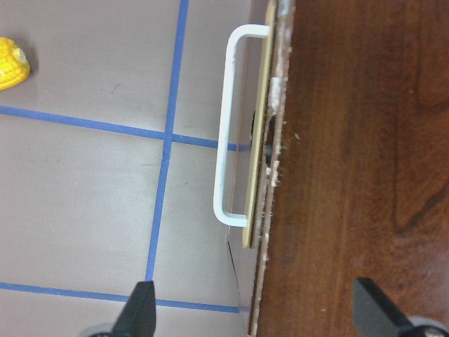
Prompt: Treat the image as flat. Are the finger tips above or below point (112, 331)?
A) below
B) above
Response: B

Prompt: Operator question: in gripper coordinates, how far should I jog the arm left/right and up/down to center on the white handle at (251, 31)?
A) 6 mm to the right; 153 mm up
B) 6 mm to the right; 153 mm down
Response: A

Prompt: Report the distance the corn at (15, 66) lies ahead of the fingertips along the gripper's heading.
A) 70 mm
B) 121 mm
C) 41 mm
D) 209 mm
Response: D

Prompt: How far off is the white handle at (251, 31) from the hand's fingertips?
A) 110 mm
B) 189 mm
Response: B

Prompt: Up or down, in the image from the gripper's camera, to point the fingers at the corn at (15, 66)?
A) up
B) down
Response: A

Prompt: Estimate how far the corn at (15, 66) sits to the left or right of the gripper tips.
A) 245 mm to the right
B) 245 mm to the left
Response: B

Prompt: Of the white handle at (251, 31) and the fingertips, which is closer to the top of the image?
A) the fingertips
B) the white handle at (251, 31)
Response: B

